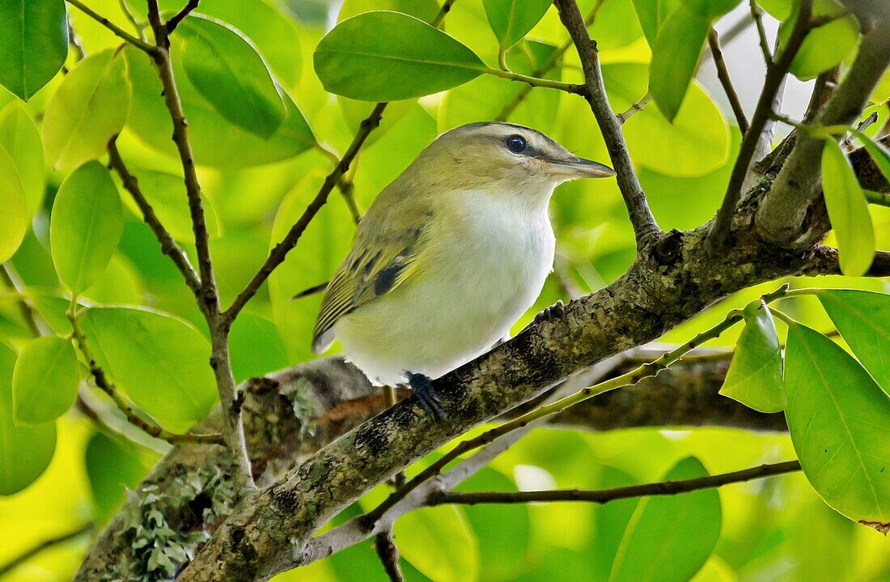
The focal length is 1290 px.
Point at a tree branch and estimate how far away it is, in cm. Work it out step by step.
Location: (616, 490)
Edges: (430, 503), (798, 469)
Span in pixels = sqrt((798 - 430)^2 + (503 - 469)^2) = 370 px
Actual span: about 7.6 cm
Distance = focal length * actual span / span in pixels = 1290 * 7.6 / 370 = 26.5 cm
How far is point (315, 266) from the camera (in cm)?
32.1
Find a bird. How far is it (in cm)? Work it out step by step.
Location: (448, 256)
Edges: (358, 367), (544, 135)
Span in pixels = sqrt((544 - 358)^2 + (367 - 135)^2) = 297 px
Actual span: about 7.0 cm
Distance = focal length * actual span / span in pixels = 1290 * 7.0 / 297 = 30.4 cm
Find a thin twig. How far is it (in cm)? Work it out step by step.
Location: (563, 405)
Edges: (364, 516), (798, 291)
Span in pixels = sqrt((798 - 364)^2 + (516 - 291)^2) = 489 px
Actual span: about 9.6 cm
Distance = focal length * actual span / span in pixels = 1290 * 9.6 / 489 = 25.3 cm
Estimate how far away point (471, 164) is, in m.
0.327
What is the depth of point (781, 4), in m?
0.217
